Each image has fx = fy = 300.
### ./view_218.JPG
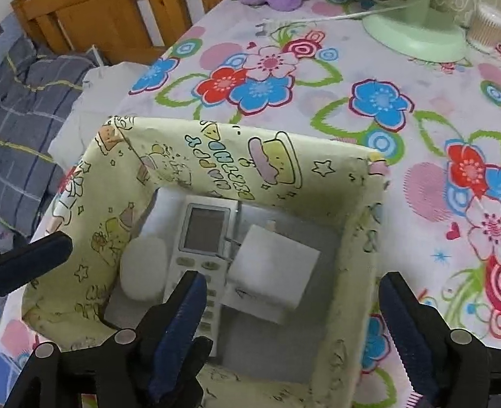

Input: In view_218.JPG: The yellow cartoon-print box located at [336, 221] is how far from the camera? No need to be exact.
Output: About 9 in from the camera.
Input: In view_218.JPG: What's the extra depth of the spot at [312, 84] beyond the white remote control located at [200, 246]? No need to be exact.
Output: Roughly 4 in farther from the camera.
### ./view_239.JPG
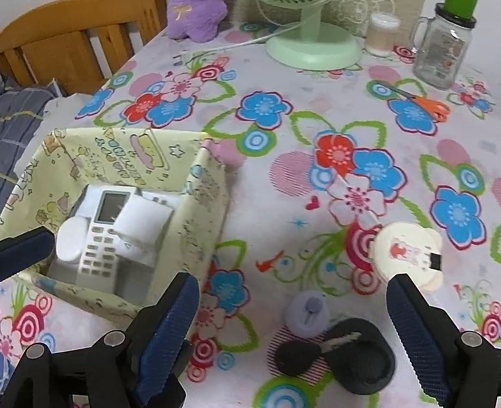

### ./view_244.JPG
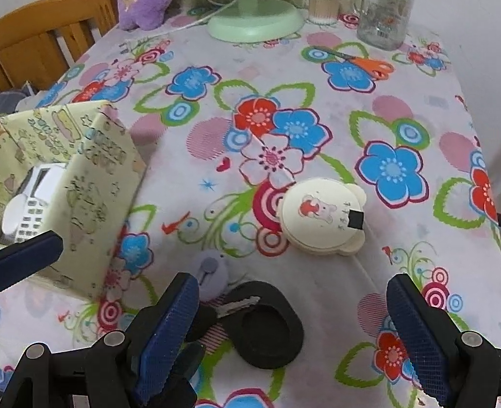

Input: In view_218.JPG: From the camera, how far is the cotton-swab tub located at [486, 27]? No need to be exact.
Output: I'd estimate 11 in.
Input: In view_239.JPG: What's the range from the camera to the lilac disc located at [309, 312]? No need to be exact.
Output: 9 in or so.
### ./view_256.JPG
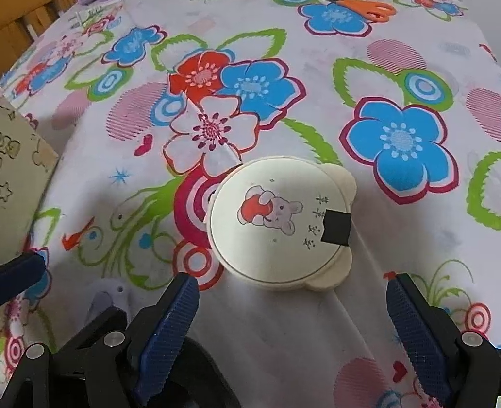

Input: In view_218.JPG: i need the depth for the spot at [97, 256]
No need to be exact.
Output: Close to 8 in.
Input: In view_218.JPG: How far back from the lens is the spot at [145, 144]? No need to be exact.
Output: It's roughly 8 in from the lens.
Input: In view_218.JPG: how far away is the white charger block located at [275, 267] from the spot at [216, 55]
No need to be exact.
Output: They're about 13 in apart.
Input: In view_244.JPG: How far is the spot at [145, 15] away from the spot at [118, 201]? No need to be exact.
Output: Straight line: 17 in.
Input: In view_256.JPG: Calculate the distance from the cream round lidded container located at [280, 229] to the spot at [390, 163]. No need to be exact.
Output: roughly 3 in
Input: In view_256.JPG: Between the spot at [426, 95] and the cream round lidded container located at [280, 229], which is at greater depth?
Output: Looks like the spot at [426, 95].
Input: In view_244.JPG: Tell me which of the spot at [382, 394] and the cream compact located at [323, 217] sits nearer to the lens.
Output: I'd say the spot at [382, 394].
